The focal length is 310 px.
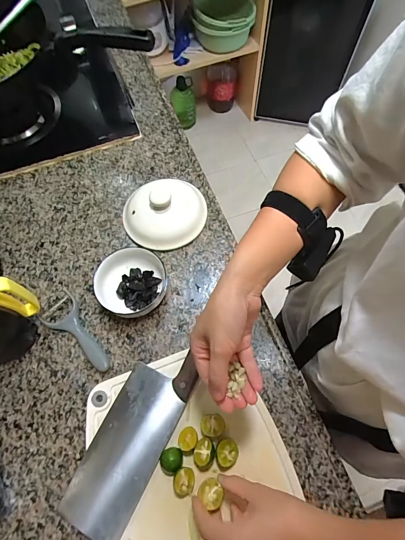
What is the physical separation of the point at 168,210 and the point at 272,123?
5.134 ft

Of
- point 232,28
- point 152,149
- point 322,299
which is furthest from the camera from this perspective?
point 232,28

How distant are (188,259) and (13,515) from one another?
16.90 inches

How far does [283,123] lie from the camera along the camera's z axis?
71.56 inches

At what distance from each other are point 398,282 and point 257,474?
31.6 centimetres

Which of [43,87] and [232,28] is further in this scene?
[232,28]

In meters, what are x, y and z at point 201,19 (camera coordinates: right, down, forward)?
(-0.005, -1.115, 1.360)

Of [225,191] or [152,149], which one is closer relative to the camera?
[152,149]

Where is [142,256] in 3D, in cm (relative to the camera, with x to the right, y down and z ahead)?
(-10.0, -2.2, 50.7)

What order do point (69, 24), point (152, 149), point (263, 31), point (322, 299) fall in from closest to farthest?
1. point (322, 299)
2. point (152, 149)
3. point (69, 24)
4. point (263, 31)

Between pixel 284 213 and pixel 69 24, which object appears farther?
pixel 69 24

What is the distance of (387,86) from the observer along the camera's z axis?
0.241m

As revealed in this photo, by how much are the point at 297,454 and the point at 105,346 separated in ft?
1.049

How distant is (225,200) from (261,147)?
0.425 m

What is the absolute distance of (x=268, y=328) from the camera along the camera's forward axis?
0.489 meters

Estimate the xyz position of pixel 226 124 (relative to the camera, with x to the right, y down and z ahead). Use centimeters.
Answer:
(14.5, -89.0, 187.6)

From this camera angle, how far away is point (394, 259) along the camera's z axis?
0.246 meters

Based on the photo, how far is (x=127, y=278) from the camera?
0.516m

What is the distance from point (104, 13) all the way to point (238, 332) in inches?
43.46

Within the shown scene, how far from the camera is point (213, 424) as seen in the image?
0.415 m

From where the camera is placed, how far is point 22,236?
58.0 cm

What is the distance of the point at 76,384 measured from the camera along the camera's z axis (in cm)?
46.5

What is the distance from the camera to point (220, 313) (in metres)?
0.309
